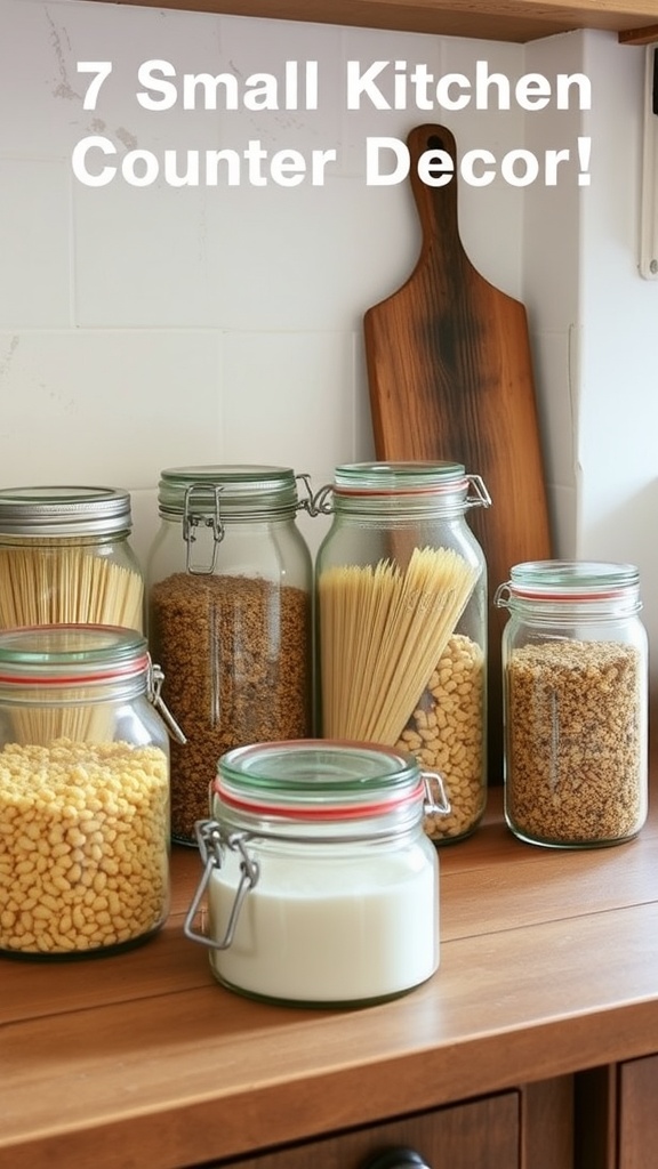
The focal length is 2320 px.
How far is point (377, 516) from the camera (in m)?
1.345
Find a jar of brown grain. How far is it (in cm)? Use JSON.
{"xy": [227, 620], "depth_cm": 132.5}
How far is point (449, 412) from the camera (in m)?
1.495
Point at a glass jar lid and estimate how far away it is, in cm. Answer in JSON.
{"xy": [319, 781], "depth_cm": 115.5}
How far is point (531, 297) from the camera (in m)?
1.535
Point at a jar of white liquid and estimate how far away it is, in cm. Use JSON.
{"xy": [320, 873], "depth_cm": 114.1}
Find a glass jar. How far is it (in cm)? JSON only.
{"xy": [408, 623], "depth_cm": 133.1}
